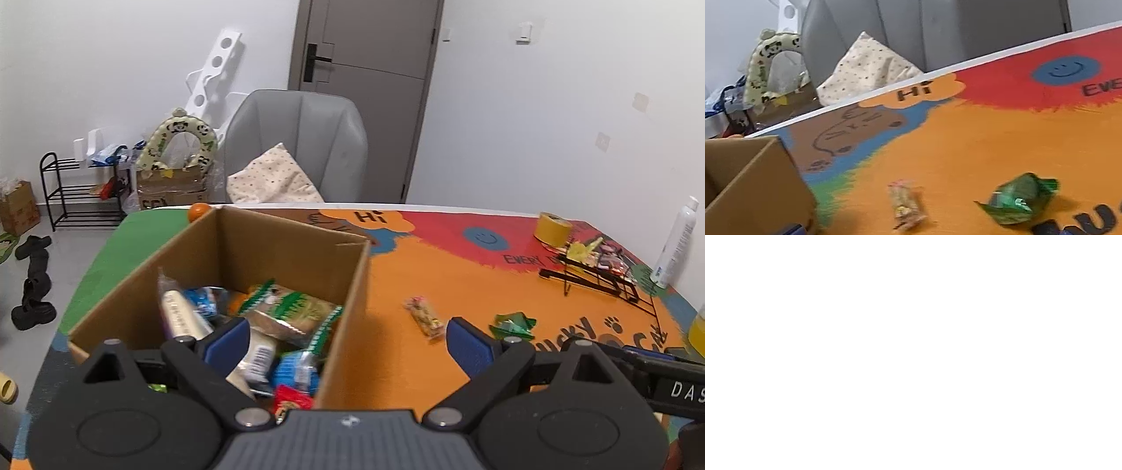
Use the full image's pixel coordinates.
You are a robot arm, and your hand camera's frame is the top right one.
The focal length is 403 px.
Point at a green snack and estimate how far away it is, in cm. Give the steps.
Pixel: (1017, 200)
Endpoints: (989, 215), (1057, 181)
Span in pixels = √((1057 - 989)² + (215 - 181)²) = 76 px
Real span ≈ 5.8 cm
Distance from the camera = focal length × real span / span in pixels = 403 × 5.8 / 76 = 30.8 cm
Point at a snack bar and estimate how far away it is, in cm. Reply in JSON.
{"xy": [907, 206], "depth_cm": 33.8}
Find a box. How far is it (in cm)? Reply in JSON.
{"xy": [746, 181], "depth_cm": 28.0}
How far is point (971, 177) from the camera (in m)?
0.371
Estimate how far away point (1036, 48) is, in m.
0.608
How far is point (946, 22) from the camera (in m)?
1.026
